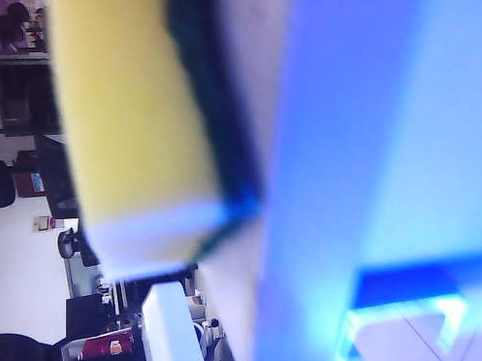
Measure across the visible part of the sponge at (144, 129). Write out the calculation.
True size ≈ 3.4 cm
Endpoints: (66, 146), (239, 110)
Size in pixels = √((239 - 66)² + (146 - 110)²) = 177 px
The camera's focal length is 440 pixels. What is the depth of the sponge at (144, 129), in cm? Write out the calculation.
Distance from the camera = focal length · true size / size in pixels = 440 · 3.4 / 177 = 8.5 cm
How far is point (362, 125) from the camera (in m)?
0.078
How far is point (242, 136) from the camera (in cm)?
8.5
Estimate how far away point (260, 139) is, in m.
0.078
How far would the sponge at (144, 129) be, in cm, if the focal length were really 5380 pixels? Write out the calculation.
Distance from the camera = focal length · true size / size in pixels = 5380 · 3.4 / 177 = 103.3 cm
